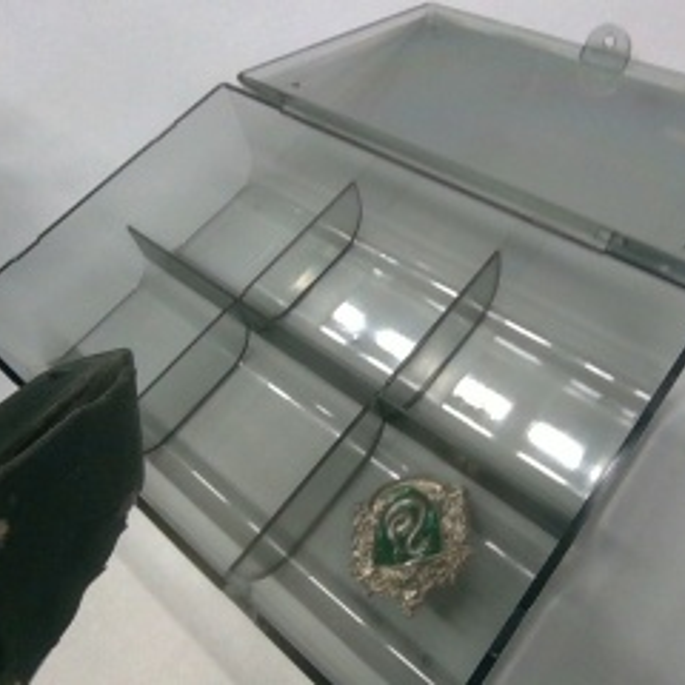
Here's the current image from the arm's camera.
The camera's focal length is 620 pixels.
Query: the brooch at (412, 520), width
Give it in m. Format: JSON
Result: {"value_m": 0.03}
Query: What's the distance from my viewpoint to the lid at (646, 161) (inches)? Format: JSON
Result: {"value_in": 9}
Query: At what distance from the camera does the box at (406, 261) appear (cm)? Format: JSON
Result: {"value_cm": 22}
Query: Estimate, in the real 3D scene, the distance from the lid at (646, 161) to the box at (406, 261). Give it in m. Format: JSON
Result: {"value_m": 0.10}
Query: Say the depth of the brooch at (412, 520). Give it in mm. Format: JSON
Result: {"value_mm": 167}
